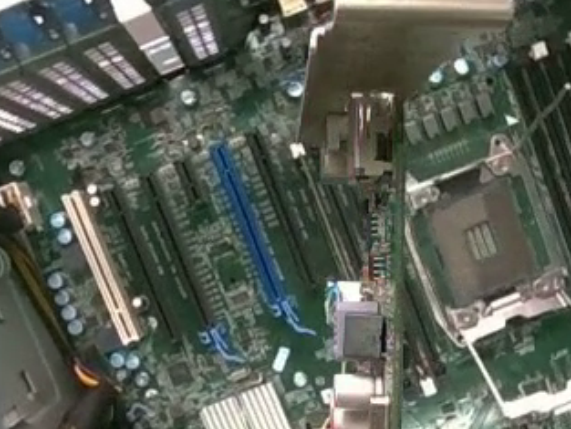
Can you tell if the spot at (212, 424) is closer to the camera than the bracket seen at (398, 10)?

No

